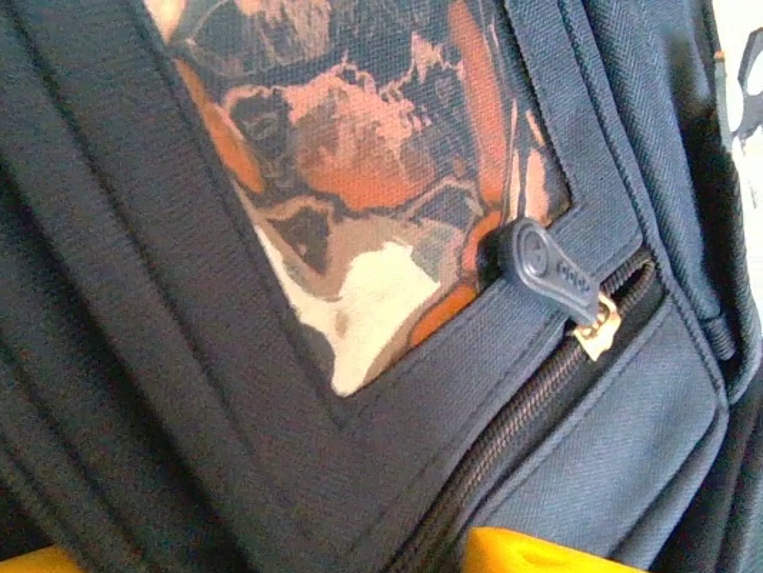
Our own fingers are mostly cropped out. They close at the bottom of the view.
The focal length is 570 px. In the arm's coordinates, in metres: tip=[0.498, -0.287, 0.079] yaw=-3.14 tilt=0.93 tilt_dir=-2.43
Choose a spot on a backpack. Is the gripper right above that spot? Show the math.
Backpack: at (63, 286)
Where the gripper would land: (311, 552)
Error right in the picture ≈ -0.044 m
Error up in the picture ≈ 0.038 m
Picture right, in the arm's axes = (cos(yaw), sin(yaw)) = (cos(-3.14), sin(-3.14)) = (-1.000, -0.002)
Picture up, in the arm's axes = (-sin(yaw), cos(yaw)) = (0.002, -1.000)
Move = error right * picture right + error up * picture up = -0.044 * (-1.000, -0.002) + 0.038 * (0.002, -1.000) = (0.044, -0.038) m
Target = tip + move = (0.498, -0.287) + (0.044, -0.038) = (0.542, -0.325) m
Distance to move = sqrt(0.044^2 + (-0.038)^2) = 0.058 m
Lined up (within 0.02 m)? 0.058 >= 0.02, so no
